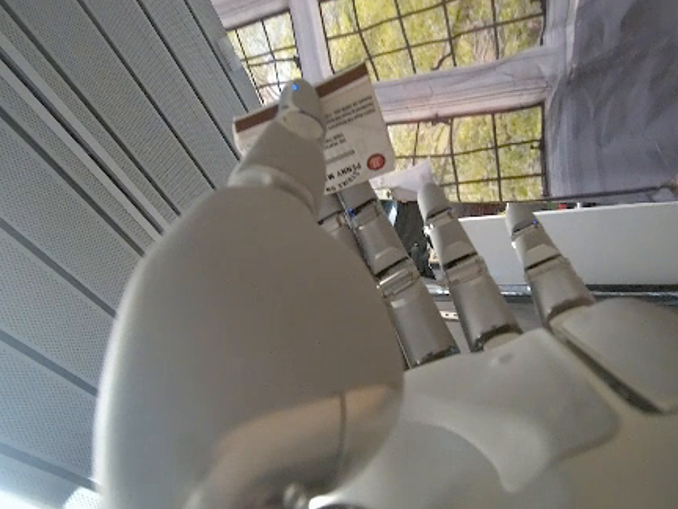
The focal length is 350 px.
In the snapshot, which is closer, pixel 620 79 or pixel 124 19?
pixel 620 79

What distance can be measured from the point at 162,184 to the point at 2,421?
2.607 ft

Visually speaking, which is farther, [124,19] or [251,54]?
[124,19]

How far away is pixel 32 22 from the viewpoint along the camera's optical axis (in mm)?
1152

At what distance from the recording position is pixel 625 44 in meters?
0.475

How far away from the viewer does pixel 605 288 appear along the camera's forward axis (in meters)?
1.509

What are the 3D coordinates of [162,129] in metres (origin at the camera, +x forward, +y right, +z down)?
(1.441, -0.645, -0.425)

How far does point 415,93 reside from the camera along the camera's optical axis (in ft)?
2.214

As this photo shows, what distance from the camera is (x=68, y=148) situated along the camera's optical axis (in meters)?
1.196

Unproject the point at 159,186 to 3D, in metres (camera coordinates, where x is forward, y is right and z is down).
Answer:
(1.423, -0.652, -0.229)

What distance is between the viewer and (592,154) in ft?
1.881

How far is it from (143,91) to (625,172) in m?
1.501

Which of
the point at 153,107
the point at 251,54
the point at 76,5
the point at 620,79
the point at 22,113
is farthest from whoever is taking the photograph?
the point at 153,107

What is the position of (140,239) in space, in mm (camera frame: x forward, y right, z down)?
(1343, -681, -44)

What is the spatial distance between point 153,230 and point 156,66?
0.553m

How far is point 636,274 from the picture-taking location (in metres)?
1.394

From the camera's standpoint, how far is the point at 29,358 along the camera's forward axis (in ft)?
3.685

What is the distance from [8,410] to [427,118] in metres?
1.325

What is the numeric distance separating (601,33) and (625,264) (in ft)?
4.373

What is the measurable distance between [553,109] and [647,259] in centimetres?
128.2

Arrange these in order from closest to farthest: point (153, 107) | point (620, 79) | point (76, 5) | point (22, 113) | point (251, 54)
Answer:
point (620, 79) → point (251, 54) → point (22, 113) → point (76, 5) → point (153, 107)

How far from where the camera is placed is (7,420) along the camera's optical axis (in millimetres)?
1092

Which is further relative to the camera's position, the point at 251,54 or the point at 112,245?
the point at 112,245
